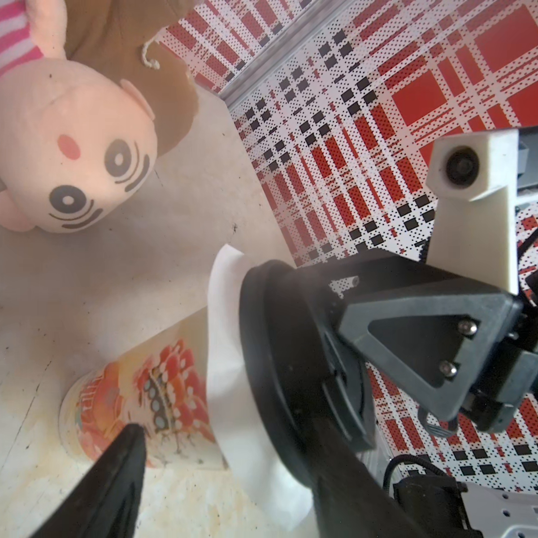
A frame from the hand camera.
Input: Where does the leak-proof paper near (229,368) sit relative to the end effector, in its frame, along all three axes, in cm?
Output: 0.2 cm right; 0.9 cm up; 1.8 cm forward.
